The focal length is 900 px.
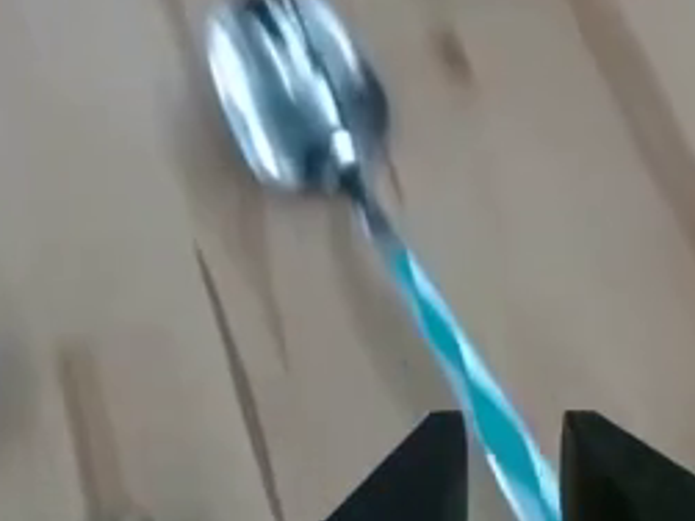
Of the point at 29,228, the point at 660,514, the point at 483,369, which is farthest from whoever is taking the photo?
the point at 29,228

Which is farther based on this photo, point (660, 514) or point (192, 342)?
point (192, 342)

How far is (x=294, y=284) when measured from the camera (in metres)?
0.24

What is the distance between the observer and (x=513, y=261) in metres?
0.23

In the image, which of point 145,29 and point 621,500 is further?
point 145,29

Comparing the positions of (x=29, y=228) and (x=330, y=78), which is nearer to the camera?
(x=330, y=78)

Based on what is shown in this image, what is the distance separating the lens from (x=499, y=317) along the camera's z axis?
8.75 inches

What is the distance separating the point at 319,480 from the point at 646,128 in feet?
0.40

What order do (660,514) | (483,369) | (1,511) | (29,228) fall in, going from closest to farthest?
(660,514)
(483,369)
(1,511)
(29,228)

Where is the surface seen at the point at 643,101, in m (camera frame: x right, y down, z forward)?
(0.079, -0.043, 0.235)

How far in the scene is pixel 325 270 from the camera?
0.774 ft

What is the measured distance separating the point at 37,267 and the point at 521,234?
0.13 m

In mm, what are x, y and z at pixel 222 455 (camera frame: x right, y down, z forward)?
(-30, 48, 224)

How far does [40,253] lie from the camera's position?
10.00 inches

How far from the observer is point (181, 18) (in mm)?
273

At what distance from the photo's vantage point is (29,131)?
0.27m

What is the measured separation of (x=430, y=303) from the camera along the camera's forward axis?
0.22 metres

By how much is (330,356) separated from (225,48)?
0.08 meters

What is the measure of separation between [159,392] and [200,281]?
0.100 ft

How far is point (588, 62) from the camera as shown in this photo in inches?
9.54

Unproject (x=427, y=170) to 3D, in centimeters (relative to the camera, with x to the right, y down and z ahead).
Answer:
(2.2, -2.4, 24.0)

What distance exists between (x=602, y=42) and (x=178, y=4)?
0.406ft

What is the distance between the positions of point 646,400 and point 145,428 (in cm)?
12.4
